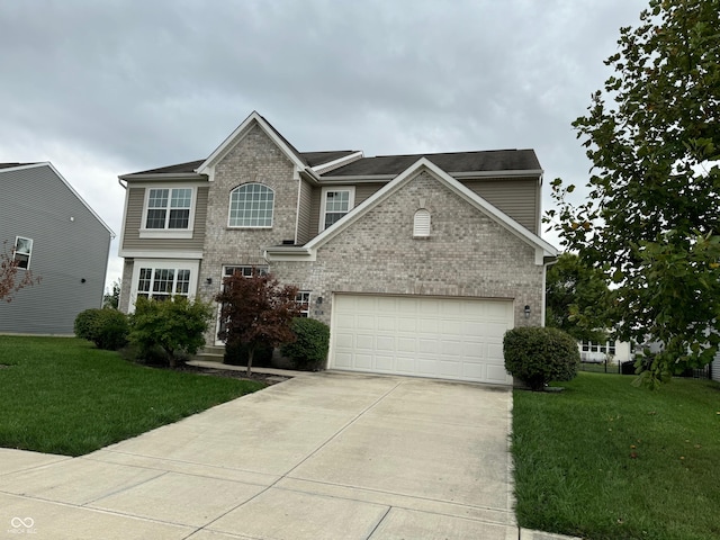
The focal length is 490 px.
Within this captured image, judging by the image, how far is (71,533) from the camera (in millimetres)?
3791

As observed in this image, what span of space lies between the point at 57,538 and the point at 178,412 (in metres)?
4.49

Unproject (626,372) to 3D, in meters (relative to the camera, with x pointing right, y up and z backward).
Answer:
(15.07, -5.83, -27.83)

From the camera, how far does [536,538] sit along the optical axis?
4148mm

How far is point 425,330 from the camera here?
45.9ft

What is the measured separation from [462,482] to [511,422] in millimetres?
3310

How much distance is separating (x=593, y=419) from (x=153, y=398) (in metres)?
7.97

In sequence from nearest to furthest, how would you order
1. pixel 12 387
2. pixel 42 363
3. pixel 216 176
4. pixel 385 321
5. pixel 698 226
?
pixel 698 226 → pixel 12 387 → pixel 42 363 → pixel 385 321 → pixel 216 176

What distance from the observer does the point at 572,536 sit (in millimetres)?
4195

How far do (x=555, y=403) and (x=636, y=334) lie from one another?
17.9 ft

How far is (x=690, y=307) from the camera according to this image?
439 cm

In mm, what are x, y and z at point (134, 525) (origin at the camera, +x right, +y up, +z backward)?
(-1840, -2088, -4008)

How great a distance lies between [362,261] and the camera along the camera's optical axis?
14680 mm

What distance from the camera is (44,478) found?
500cm

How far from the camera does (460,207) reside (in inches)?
554

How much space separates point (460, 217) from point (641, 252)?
31.4 ft

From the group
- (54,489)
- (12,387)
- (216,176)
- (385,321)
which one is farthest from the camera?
(216,176)

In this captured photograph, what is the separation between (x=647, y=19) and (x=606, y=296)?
13.3ft

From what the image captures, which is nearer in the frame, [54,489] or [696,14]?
[54,489]

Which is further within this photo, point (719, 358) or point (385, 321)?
point (719, 358)

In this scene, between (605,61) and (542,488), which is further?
(605,61)

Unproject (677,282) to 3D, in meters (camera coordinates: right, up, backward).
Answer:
(2.66, -0.11, -4.11)

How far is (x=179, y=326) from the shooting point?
1276cm
